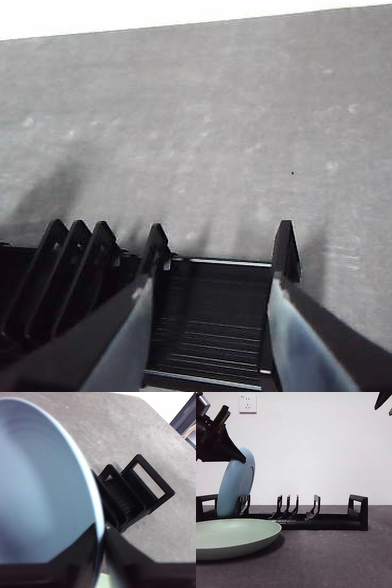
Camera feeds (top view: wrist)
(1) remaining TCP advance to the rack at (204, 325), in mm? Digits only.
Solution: 230
